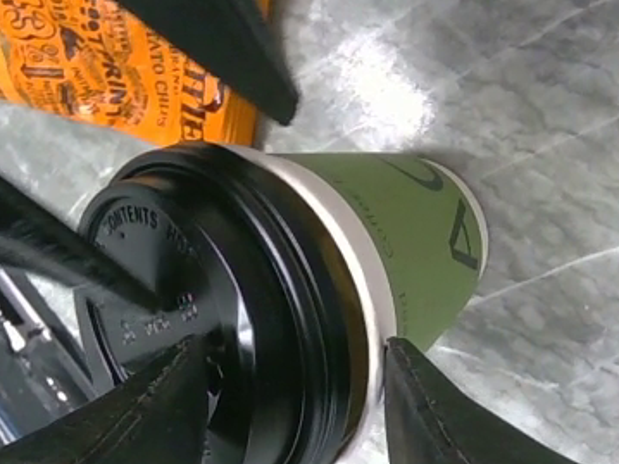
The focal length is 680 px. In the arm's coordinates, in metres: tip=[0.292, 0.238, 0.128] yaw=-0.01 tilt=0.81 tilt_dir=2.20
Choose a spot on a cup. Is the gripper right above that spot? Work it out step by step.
Cup: pixel (293, 259)
Spot straight below the gripper: (295, 349)
Error right in the picture ≈ 0.002 m
Error up in the picture ≈ 0.021 m
Picture right, in the arm's axes = (cos(yaw), sin(yaw)) = (cos(-0.01), sin(-0.01)) = (1.000, -0.010)
Picture up, in the arm's axes = (-sin(yaw), cos(yaw)) = (0.010, 1.000)
Move = error right × picture right + error up × picture up = 0.002 × (1.000, -0.010) + 0.021 × (0.010, 1.000) = (0.002, 0.021) m
Goal = tip + move = (0.292, 0.238) + (0.002, 0.021) = (0.294, 0.259) m
Distance to move = √(0.002² + 0.021²) = 0.021 m
Lined up (within 0.02 m)? 0.021 ≥ 0.02, so no
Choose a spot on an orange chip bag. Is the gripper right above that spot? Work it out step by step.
Orange chip bag: pixel (21, 31)
Spot straight below the gripper: (295, 349)
Error right in the picture ≈ -0.200 m
Error up in the picture ≈ 0.080 m
Picture right, in the arm's axes = (cos(yaw), sin(yaw)) = (cos(-0.01), sin(-0.01)) = (1.000, -0.010)
Picture up, in the arm's axes = (-sin(yaw), cos(yaw)) = (0.010, 1.000)
Move = error right × picture right + error up × picture up = -0.200 × (1.000, -0.010) + 0.080 × (0.010, 1.000) = (-0.199, 0.082) m
Goal = tip + move = (0.292, 0.238) + (-0.199, 0.082) = (0.093, 0.320) m
Distance to move = √((-0.199)² + 0.082²) = 0.215 m
Lined up (within 0.02 m)? 0.215 ≥ 0.02, so no
